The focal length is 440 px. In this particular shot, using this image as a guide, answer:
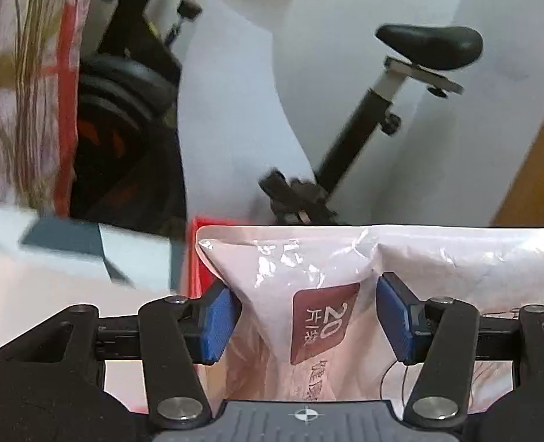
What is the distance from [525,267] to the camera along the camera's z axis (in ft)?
0.544

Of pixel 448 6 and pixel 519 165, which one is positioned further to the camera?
pixel 448 6

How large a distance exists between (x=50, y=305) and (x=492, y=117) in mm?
909

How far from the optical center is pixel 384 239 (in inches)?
5.74

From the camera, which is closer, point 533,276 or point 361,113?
point 533,276

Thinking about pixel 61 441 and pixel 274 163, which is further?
pixel 274 163

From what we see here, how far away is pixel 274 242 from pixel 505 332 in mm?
76

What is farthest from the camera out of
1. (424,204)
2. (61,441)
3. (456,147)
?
(424,204)

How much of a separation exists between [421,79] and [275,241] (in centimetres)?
87.9

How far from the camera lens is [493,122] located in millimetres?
856

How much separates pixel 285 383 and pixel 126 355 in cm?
6.7

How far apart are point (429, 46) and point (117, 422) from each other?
2.979 feet

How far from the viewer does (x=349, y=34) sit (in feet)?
3.550

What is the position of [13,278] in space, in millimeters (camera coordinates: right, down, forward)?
(-275, 67, 401)

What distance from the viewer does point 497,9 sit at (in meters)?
0.862

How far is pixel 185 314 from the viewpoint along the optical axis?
0.333 feet

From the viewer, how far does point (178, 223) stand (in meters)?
1.045

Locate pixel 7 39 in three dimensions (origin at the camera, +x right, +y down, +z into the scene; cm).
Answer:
(-33.6, -21.3, 43.2)

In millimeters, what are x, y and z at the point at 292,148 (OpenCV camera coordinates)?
(46, -169, 1008)

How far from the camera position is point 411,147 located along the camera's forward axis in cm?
123.6

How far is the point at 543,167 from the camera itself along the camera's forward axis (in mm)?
685

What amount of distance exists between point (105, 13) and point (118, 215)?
0.467 metres

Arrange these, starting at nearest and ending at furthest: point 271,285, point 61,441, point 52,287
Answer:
point 61,441
point 271,285
point 52,287
